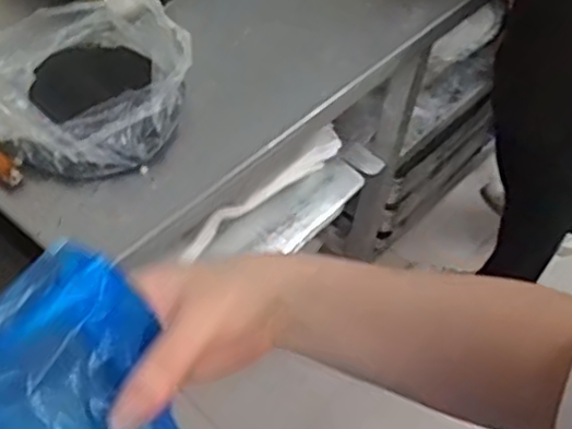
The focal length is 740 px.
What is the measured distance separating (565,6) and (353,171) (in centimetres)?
50.5

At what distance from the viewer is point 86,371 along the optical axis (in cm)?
34.6

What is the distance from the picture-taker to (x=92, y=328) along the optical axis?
351 mm

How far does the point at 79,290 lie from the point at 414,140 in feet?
3.905

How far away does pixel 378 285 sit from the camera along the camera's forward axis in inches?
17.03

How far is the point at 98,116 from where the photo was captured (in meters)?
0.800

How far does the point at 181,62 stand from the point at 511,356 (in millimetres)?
559

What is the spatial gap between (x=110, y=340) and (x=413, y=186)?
1223 mm

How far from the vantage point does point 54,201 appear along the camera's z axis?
794 mm

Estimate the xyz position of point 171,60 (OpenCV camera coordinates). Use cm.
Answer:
(-13.8, -18.7, 88.1)

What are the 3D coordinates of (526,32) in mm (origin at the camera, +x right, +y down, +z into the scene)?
(468, -363, 1528)

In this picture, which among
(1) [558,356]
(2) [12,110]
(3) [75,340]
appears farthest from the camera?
(2) [12,110]

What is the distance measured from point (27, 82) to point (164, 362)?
61.2 cm

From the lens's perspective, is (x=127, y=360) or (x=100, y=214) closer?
(x=127, y=360)

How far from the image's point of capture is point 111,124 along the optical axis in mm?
808

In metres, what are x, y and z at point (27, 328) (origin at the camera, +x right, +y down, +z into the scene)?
(-0.120, 0.053, 0.338)

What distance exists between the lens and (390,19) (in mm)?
1082

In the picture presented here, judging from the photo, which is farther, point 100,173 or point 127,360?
point 100,173

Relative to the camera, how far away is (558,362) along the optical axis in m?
0.452

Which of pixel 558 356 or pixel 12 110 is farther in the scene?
pixel 12 110

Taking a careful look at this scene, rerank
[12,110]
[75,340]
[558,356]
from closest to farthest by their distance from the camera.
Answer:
[75,340] < [558,356] < [12,110]

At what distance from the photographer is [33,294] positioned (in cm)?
34.0

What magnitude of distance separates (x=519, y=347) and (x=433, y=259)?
4.451ft
